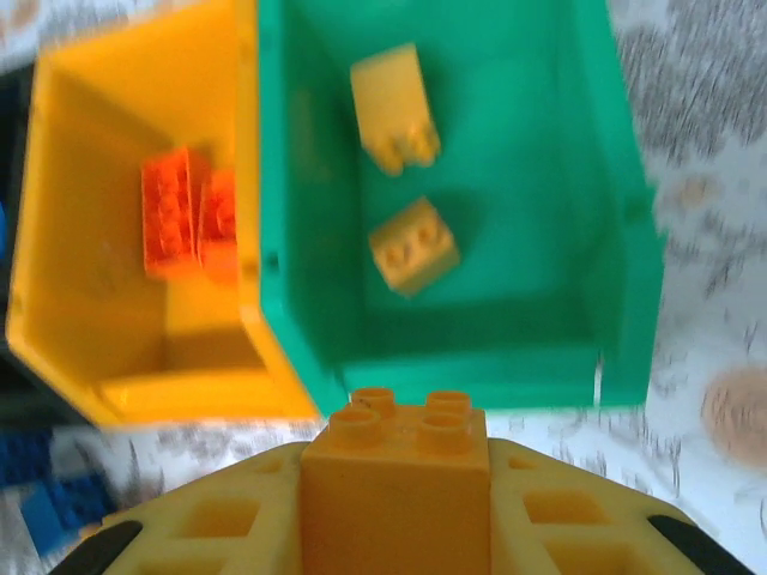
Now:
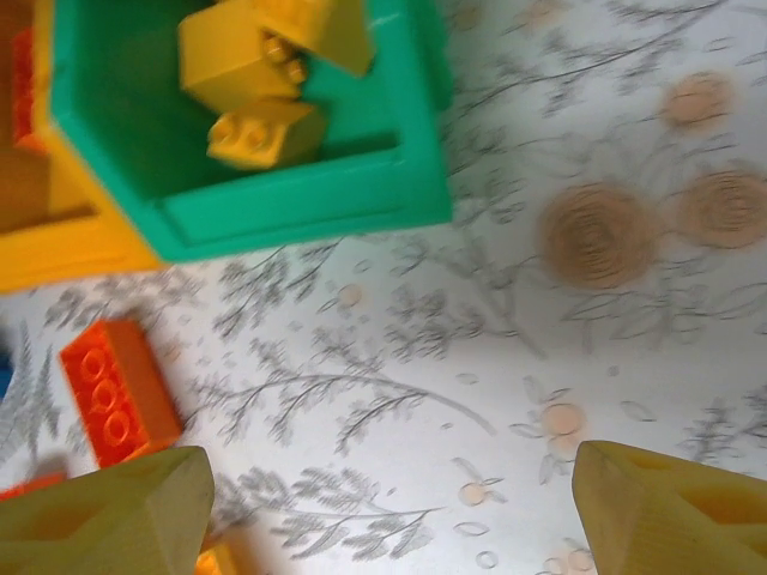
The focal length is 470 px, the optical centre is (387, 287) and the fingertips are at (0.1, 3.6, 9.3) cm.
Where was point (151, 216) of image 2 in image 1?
[329, 385]
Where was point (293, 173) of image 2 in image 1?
[487, 353]
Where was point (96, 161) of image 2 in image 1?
[293, 346]
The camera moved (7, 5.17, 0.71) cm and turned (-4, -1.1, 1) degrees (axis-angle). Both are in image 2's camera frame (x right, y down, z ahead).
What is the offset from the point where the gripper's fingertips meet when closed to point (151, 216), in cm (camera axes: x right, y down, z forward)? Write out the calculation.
Match in image 1: (329, 385)
Lens distortion: small
Without the rotation = (329, 385) rotated by (4, 1.1, -1) degrees = (340, 352)
Parallax in x = 340 - 151 = 189 px
Pixels from centre = 340 - 387 = -47 px
Depth = (focal length × move right - pixels from centre × move ahead) / parallax = (470 × 7 - (-47) × 0.71) / 189 = (3290 - (-33.37)) / 189 = 3323.37 / 189 = 17.6 cm
Right of the camera = (x - centre x) × depth / focal length = (151 - 387) × 17.6 / 470 = -8.8 cm
Down from the camera = (y - centre y) × depth / focal length = (216 - 287) × 17.6 / 470 = -2.7 cm
Offset = (right, down, depth) - fingertips = (-8.8, -2.7, 17.6) - (0.1, 3.6, 9.3) = (-8.9, -6.3, 8.3) cm
Between the fingers? no
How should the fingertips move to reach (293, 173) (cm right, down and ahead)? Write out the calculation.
Match in image 1: (487, 353)
Lens distortion: small
Without the rotation = (487, 353) rotated by (4, 1.1, -1) degrees = (497, 318)
Parallax in x = 497 - 293 = 204 px
Pixels from centre = 497 - 387 = 110 px
Depth = (focal length × move right - pixels from centre × move ahead) / parallax = (470 × 7 - 110 × 0.71) / 204 = (3290 - 78.1) / 204 = 3211.9 / 204 = 15.7 cm
Right of the camera = (x - centre x) × depth / focal length = (293 - 387) × 15.7 / 470 = -3.1 cm
Down from the camera = (y - centre y) × depth / focal length = (173 - 287) × 15.7 / 470 = -3.8 cm
Offset = (right, down, depth) - fingertips = (-3.1, -3.8, 15.7) - (0.1, 3.6, 9.3) = (-3.2, -7.4, 6.4) cm
Between the fingers? no
